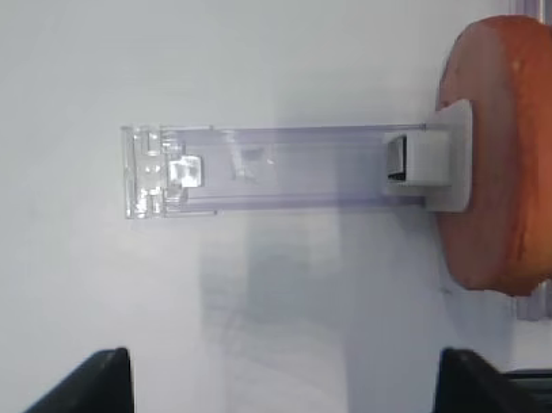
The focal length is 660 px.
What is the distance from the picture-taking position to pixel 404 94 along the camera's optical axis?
28.2 cm

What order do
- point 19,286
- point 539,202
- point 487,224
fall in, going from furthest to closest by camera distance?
point 19,286 > point 487,224 > point 539,202

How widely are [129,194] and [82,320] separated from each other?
0.057 meters

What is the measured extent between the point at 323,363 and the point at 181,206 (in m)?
0.091

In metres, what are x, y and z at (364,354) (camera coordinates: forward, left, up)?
(0.286, -0.038, -0.064)

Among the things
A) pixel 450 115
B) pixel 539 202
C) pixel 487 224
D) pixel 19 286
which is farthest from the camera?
pixel 19 286

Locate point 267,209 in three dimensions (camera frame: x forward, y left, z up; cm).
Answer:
(28.2, 0.3, -0.1)

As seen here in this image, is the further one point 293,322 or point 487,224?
point 293,322

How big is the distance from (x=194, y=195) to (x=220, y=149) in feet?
0.073

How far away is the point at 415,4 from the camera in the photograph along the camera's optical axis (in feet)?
0.925

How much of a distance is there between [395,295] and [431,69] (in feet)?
0.320

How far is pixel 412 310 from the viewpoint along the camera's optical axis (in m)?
0.286

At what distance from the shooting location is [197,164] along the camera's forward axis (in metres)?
0.280

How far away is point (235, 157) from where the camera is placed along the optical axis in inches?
11.06

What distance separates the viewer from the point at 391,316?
28.5 centimetres

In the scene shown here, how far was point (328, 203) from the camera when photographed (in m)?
0.282

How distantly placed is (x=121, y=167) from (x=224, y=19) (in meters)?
0.075

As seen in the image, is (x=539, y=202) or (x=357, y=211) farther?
(x=357, y=211)

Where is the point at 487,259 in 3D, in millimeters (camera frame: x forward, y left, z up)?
(211, -67, -17)

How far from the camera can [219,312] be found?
0.928 ft

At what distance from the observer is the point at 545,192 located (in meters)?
0.185

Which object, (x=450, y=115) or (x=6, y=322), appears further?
(x=6, y=322)

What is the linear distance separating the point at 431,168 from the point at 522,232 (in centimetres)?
5.6
